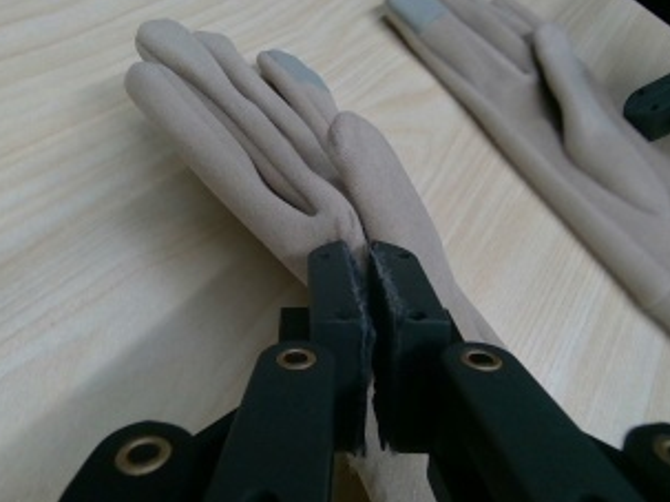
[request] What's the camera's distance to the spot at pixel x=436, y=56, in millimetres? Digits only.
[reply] 236
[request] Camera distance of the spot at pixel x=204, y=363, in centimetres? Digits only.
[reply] 13.3
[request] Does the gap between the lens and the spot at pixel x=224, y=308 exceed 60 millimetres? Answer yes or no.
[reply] Yes.
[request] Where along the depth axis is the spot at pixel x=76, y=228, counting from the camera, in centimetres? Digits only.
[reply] 13.9
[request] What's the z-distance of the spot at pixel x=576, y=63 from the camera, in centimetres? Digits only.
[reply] 24.1
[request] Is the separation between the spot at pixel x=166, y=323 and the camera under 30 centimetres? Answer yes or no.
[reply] Yes.
